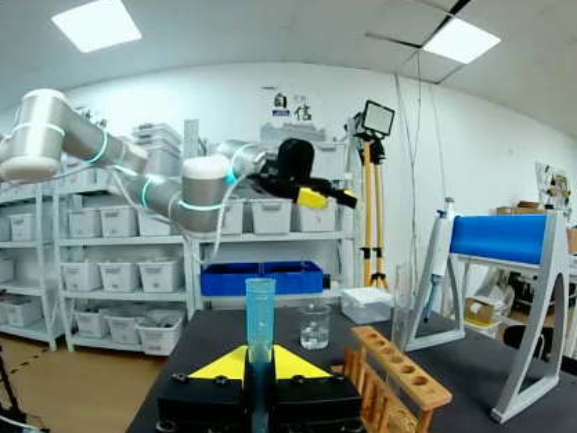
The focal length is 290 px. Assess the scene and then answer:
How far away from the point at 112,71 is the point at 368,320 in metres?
3.076

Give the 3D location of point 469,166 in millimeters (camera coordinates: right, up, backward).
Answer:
(2110, 617, -2892)

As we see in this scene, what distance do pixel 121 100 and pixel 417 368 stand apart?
3113 mm

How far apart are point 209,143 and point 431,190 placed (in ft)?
7.339

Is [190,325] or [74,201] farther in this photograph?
[74,201]

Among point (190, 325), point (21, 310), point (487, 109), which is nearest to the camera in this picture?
point (190, 325)

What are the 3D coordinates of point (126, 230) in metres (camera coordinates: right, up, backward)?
(-1.201, -0.084, -1.938)

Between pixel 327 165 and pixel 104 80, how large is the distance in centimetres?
246.9

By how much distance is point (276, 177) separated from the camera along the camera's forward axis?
537 millimetres

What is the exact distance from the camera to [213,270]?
88.85 inches

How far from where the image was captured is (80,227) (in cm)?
186.9

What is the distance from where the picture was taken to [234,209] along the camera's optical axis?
1.924 m

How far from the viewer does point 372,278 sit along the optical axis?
7.115 ft

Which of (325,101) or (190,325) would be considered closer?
(190,325)

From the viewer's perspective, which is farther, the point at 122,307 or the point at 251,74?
the point at 251,74

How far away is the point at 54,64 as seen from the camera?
183.7 cm

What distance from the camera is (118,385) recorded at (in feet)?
4.632

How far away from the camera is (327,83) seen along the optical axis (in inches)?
105.88

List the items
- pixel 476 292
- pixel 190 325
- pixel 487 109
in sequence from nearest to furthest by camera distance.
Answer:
pixel 190 325 < pixel 476 292 < pixel 487 109

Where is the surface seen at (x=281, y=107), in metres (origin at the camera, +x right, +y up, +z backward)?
(-0.050, 1.028, -2.613)

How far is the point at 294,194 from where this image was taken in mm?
524

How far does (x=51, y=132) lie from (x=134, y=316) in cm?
207.1

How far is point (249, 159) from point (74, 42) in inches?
93.31
